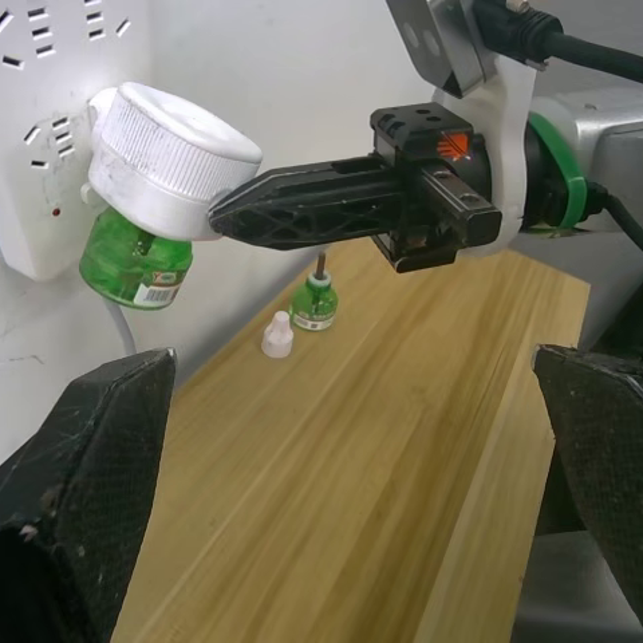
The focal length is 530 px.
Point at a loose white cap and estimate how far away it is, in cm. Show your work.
Pixel: (276, 334)
Opposite edges: (277, 311), (277, 358)
Size in the image = 358 − 311 = 47 px
Actual size ≈ 3.9 cm
Depth = focal length × actual size ÷ size in the image = 530 × 3.9 ÷ 47 = 44.0 cm
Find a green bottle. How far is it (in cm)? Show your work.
Pixel: (130, 259)
Opposite edges: (86, 243), (179, 284)
Size in the image = √((179 − 86)² + (284 − 243)²) = 102 px
Actual size ≈ 4.0 cm
Depth = focal length × actual size ÷ size in the image = 530 × 4.0 ÷ 102 = 20.8 cm
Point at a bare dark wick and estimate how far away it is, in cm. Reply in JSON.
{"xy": [320, 264], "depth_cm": 46.9}
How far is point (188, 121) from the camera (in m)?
0.183
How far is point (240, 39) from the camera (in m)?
0.332
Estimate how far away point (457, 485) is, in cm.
37.9
